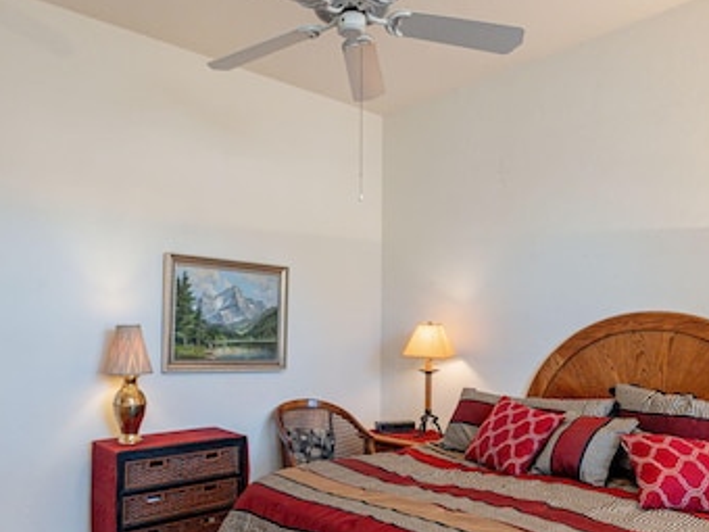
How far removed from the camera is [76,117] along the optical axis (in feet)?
10.6

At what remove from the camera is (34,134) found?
3.06 metres

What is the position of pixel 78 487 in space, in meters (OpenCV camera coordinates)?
(-1.53, 1.22, 3.04)

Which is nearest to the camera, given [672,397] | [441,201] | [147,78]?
[672,397]

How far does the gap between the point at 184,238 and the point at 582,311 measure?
2.43 metres

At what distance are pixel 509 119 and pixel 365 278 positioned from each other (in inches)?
59.2

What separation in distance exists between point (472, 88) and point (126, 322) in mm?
2766

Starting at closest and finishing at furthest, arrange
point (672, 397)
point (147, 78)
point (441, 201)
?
point (672, 397) → point (147, 78) → point (441, 201)

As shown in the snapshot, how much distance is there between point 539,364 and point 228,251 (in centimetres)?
209

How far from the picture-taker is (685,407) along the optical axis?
2878 millimetres

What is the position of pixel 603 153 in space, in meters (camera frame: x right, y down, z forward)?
(1.40, -0.62, 3.65)

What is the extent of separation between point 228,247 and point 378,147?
1.65 m

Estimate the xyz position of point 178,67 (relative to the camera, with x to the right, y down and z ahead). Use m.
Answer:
(-1.08, -1.19, 3.67)

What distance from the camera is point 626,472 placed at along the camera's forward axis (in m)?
2.86

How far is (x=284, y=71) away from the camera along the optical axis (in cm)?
406

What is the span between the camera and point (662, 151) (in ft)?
11.3

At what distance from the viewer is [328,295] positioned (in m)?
4.43

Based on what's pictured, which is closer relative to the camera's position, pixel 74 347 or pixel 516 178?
pixel 74 347

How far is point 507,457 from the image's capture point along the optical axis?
289cm

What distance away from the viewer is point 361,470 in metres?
2.78

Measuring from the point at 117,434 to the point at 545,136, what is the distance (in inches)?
124

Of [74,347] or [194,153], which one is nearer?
[74,347]

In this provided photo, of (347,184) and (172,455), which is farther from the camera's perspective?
(347,184)
